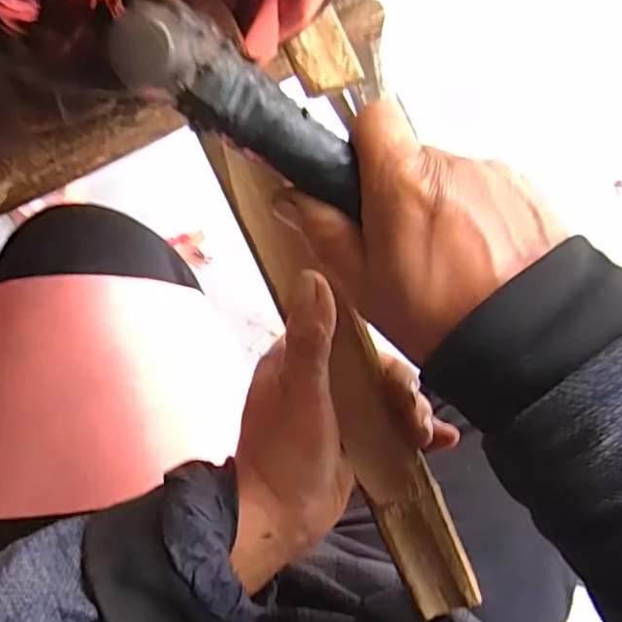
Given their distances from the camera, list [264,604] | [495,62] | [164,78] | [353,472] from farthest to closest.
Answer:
1. [495,62]
2. [353,472]
3. [264,604]
4. [164,78]

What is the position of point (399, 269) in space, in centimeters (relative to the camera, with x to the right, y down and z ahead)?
(3.5, -1.5, 24.6)

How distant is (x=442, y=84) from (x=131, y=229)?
0.88 meters

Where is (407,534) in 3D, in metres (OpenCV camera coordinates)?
(0.060, 0.140, 0.373)

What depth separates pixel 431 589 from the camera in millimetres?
382

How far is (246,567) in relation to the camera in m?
0.30

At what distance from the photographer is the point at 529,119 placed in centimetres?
112.3

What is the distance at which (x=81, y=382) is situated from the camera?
413 millimetres

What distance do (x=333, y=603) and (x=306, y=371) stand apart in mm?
152

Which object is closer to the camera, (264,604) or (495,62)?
(264,604)

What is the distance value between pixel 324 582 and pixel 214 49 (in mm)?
293

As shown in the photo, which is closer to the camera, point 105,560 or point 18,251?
point 105,560

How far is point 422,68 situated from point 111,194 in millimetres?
643

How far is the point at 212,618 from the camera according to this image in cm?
27.4

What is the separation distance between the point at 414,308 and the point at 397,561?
0.21 m

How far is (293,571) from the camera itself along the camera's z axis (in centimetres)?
36.6

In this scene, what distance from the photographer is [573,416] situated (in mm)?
217

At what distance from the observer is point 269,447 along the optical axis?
12.14 inches

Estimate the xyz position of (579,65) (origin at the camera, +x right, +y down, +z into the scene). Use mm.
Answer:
(444, -401, 1041)

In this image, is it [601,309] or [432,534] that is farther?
[432,534]

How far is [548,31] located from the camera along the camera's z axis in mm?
1054

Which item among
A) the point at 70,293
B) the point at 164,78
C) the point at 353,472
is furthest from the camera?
the point at 70,293

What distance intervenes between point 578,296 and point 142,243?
0.35m
